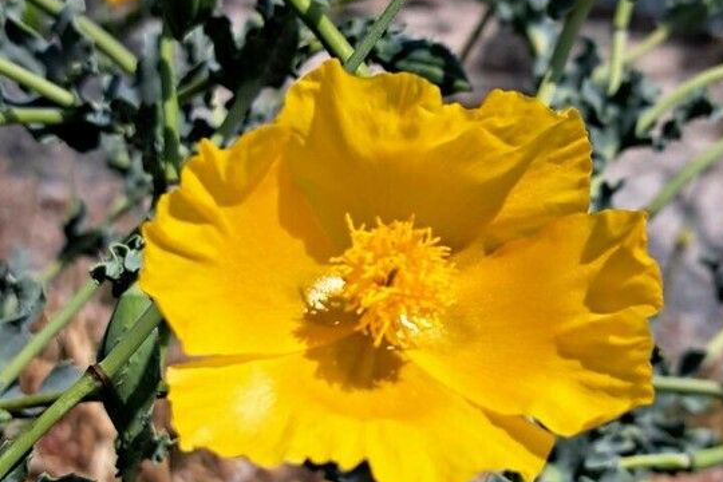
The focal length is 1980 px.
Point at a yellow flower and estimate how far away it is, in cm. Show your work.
Location: (399, 287)
Opposite edges: (142, 275), (660, 299)
Size in pixels = √((660 − 142)² + (299 − 275)²) = 519 px
Actual size ≈ 7.2 cm
Depth = focal length × actual size ÷ size in pixels = 1980 × 7.2 ÷ 519 = 27.5 cm
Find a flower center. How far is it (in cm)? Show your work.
Location: (394, 281)
Opposite edges: (348, 216), (415, 342)
Size in pixels = √((415 − 348)² + (342 − 216)²) = 143 px
Actual size ≈ 2.1 cm
Depth = focal length × actual size ÷ size in pixels = 1980 × 2.1 ÷ 143 = 29.1 cm
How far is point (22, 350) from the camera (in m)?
0.314
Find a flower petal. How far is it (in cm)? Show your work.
Location: (347, 419)
Opposite edges: (170, 390), (548, 454)
Size in pixels = √((548 − 170)² + (454 − 390)²) = 383 px
Actual size ≈ 5.0 cm
Depth = focal length × actual size ÷ size in pixels = 1980 × 5.0 ÷ 383 = 25.8 cm
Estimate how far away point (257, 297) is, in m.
0.282
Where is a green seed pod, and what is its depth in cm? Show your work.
Location: (135, 368)
Opposite edges: (131, 433), (134, 284)
Size in pixels = √((134 − 131)² + (433 − 284)²) = 149 px
Actual size ≈ 2.1 cm
Depth = focal length × actual size ÷ size in pixels = 1980 × 2.1 ÷ 149 = 27.9 cm
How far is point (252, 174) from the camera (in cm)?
26.8
